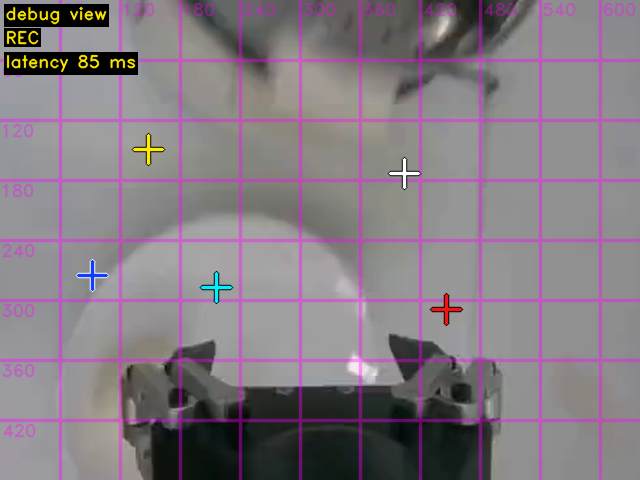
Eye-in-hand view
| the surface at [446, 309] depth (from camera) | 21.8 inches |
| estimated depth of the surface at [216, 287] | 16.1 inches |
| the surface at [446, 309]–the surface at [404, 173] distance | 7.1 inches |
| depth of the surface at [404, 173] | 20.9 inches |
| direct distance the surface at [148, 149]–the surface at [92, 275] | 5.0 inches |
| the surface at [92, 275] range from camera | 14.2 inches |
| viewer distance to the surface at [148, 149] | 15.2 inches |
